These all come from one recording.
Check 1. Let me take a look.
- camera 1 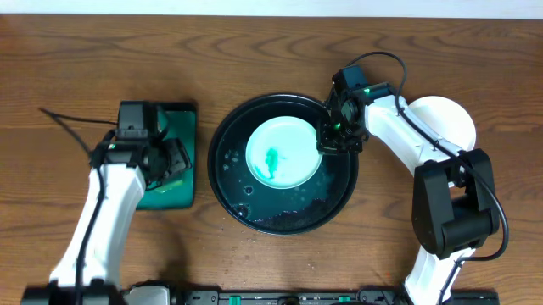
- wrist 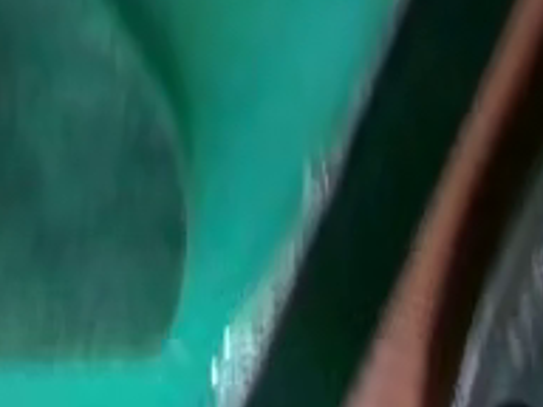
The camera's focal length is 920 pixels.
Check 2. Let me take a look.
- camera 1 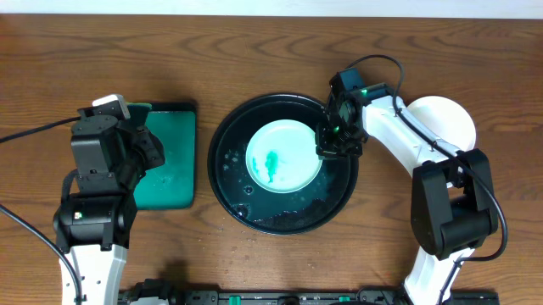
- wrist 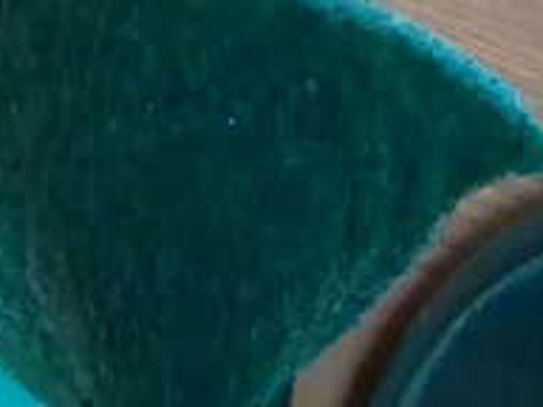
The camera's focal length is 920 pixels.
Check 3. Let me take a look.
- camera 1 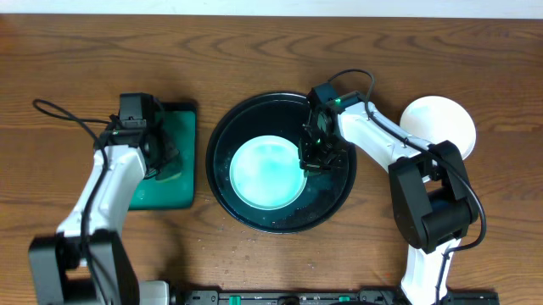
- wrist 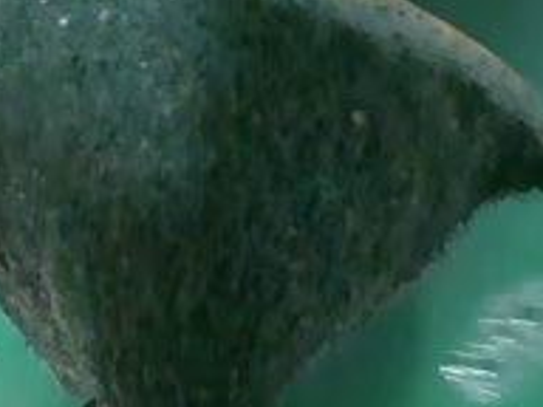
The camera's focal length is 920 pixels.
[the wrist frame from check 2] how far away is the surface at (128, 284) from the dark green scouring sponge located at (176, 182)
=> 1 centimetre.
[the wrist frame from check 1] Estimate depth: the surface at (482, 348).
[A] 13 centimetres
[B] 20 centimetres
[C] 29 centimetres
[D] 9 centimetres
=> B
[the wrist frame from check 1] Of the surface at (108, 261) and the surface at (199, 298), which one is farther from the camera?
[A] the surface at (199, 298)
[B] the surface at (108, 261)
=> A
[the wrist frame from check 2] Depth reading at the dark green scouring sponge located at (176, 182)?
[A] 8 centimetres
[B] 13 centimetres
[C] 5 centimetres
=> A
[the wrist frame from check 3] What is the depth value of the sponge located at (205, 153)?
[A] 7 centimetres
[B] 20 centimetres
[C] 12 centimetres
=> A
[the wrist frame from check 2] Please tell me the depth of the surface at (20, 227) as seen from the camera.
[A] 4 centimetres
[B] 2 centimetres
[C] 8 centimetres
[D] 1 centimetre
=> C
